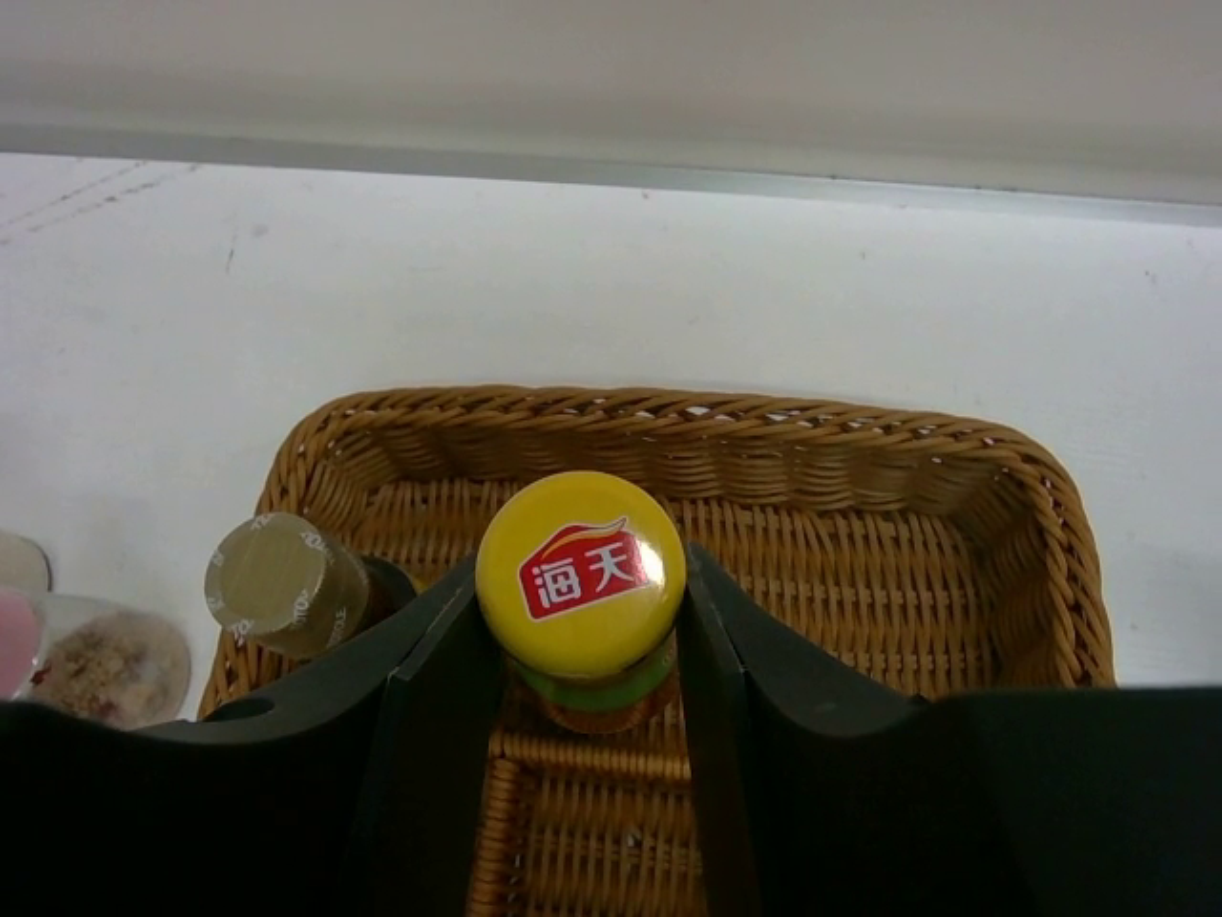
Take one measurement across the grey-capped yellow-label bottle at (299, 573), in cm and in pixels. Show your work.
True size ≈ 2.6 cm
Edges: (252, 640), (326, 535)
Size in the image = √((326 - 252)² + (640 - 535)²) = 128 px
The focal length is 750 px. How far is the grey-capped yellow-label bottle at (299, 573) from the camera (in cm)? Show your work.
Distance = focal length · true size / size in the image = 750 · 2.6 / 128 = 15.2 cm
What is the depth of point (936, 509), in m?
0.296
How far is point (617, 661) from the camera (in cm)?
11.1
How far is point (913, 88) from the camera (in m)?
0.359
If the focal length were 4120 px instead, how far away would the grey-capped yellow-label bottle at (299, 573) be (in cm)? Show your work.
Distance = focal length · true size / size in the image = 4120 · 2.6 / 128 = 83.7 cm
